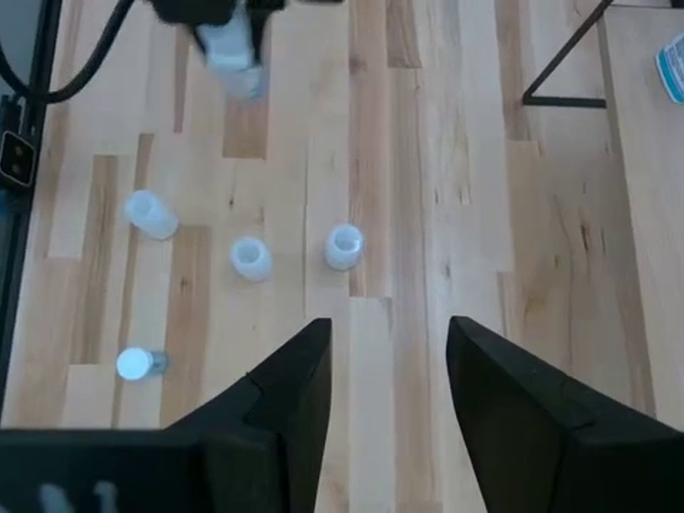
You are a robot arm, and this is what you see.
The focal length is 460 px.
Tell me the distance from the viewpoint to point <49, 345>.
Approx. 43.9cm
Along the viewing direction, how far away is point <27, 224>?
Approx. 46.2cm
Give the 3D distance separating point <49, 345> and point <27, 224>.
Approx. 12.4cm
Estimate depth: point <623, 324>.
Approx. 47.9cm
Point <34, 403> to point <116, 215>, how far?
Approx. 19.2cm
Please report the distance between the lens and point <83, 49>.
Approx. 51.2cm
Point <34, 403> is less than 70cm from camera, true? Reply YES or NO.
YES
If I'm looking through this camera, how far away is point <116, 215>?
Approx. 47.1cm
